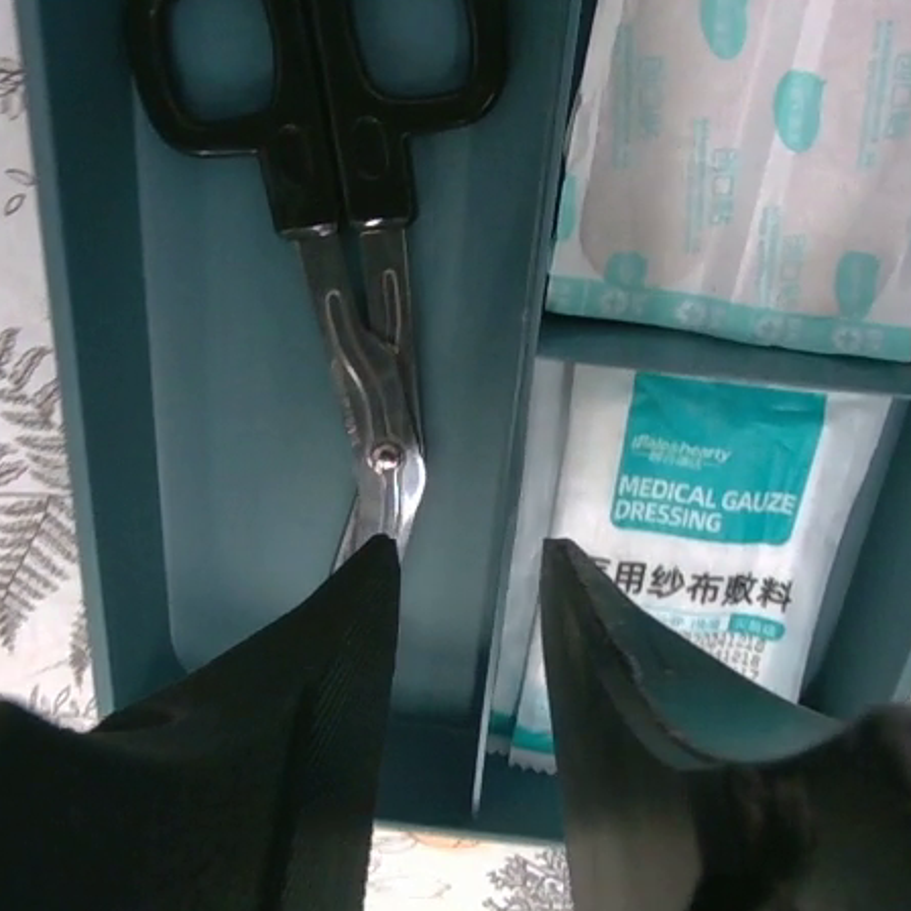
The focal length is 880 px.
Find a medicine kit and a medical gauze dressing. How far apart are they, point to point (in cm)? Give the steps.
Medicine kit: pixel (665, 259), depth ≈ 15.1 cm
Medical gauze dressing: pixel (714, 470), depth ≈ 16.5 cm
Gap across the image ≈ 3.9 cm
Depth gap = 16.5 - 15.1 = 1.4 cm
Distance = sqrt(gap across the image^2 + depth gap^2) = sqrt(3.9^2 + 1.4^2) = 4.1 cm
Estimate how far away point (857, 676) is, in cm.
17.3
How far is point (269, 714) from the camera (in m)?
0.076
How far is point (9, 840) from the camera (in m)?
0.031
